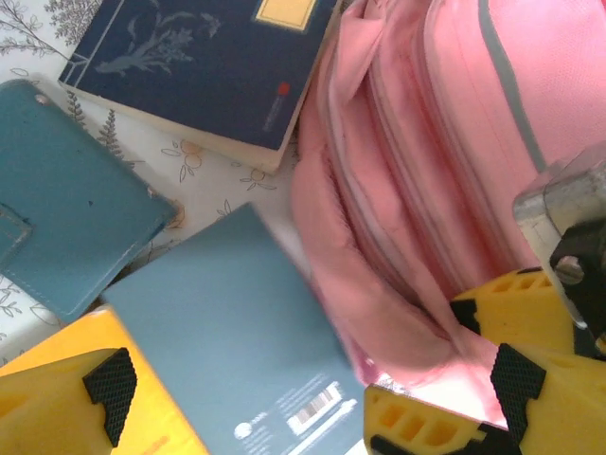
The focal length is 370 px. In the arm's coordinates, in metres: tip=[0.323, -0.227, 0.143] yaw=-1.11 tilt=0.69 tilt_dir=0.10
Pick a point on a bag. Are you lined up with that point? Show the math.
Bag: pixel (426, 141)
Going straight down, the gripper lands at: (255, 329)
Error right in the picture ≈ 0.085 m
Error up in the picture ≈ 0.097 m
Picture right, in the arm's axes = (cos(yaw), sin(yaw)) = (cos(-1.11), sin(-1.11)) = (0.445, -0.896)
Picture up, in the arm's axes = (-sin(yaw), cos(yaw)) = (0.896, 0.445)
Move = error right × picture right + error up × picture up = 0.085 × (0.445, -0.896) + 0.097 × (0.896, 0.445) = (0.125, -0.033) m
Target = tip + move = (0.323, -0.227) + (0.125, -0.033) = (0.448, -0.260) m
Distance to move = √(0.125² + (-0.033)²) = 0.129 m
Lined up (within 0.02 m)? 0.129 ≥ 0.02, so no
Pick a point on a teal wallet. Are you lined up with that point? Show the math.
Teal wallet: pixel (66, 200)
Going straight down, the gripper lands at: (255, 329)
Error right in the picture ≈ -0.096 m
Error up in the picture ≈ 0.065 m
Picture right, in the arm's axes = (cos(yaw), sin(yaw)) = (cos(-1.11), sin(-1.11)) = (0.445, -0.896)
Picture up, in the arm's axes = (-sin(yaw), cos(yaw)) = (0.896, 0.445)
Move = error right × picture right + error up × picture up = -0.096 × (0.445, -0.896) + 0.065 × (0.896, 0.445) = (0.016, 0.115) m
Target = tip + move = (0.323, -0.227) + (0.016, 0.115) = (0.339, -0.112) m
Distance to move = √(0.016² + 0.115²) = 0.116 m
Lined up (within 0.02 m)? 0.116 ≥ 0.02, so no
